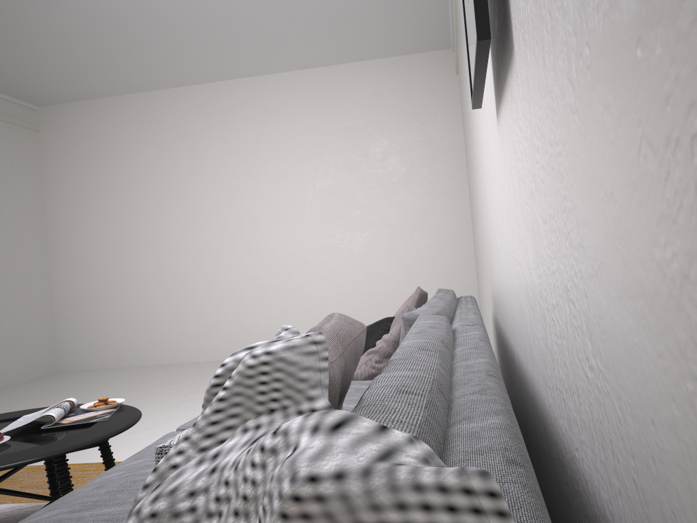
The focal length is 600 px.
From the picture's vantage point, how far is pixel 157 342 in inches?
280

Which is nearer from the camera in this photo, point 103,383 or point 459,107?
point 103,383

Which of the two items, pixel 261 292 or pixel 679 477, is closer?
pixel 679 477

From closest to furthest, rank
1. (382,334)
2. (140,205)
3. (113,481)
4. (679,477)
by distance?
(679,477)
(113,481)
(382,334)
(140,205)

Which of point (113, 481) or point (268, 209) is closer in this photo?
point (113, 481)

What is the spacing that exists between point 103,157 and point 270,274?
8.17 feet

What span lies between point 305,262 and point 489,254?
3.98 m

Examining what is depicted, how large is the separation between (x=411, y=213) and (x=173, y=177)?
283 cm

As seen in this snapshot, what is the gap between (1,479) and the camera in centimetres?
209

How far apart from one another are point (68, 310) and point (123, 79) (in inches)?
111

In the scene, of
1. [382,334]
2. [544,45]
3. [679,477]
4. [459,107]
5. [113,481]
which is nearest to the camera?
[679,477]

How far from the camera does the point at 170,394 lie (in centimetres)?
508

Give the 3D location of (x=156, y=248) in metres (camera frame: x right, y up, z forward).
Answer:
(-2.55, 0.16, 7.10)

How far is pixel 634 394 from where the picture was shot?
0.53 m

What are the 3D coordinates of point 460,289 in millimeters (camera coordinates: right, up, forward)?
(959, -301, 6580)

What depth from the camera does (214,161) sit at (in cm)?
699

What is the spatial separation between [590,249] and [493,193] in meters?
1.62

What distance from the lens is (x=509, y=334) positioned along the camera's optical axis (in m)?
2.08

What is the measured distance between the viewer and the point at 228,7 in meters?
5.11

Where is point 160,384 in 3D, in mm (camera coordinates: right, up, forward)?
(-1984, -1146, 5655)

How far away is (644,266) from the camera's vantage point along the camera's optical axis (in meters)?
0.46

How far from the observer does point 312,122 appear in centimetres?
681

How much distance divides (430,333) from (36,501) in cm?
226
